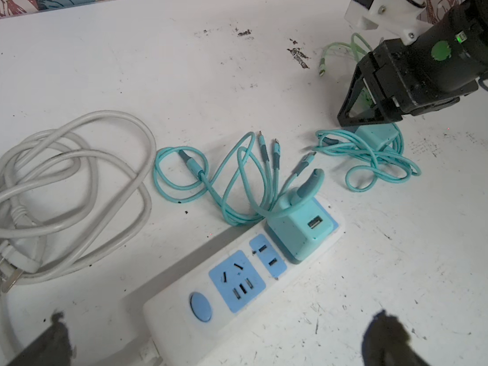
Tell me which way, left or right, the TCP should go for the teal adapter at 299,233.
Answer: right
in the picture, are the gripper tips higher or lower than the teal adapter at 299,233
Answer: lower
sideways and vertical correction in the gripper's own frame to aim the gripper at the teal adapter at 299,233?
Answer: right 6.4 cm; down 5.1 cm
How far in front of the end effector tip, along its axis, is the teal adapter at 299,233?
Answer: ~11.0 cm
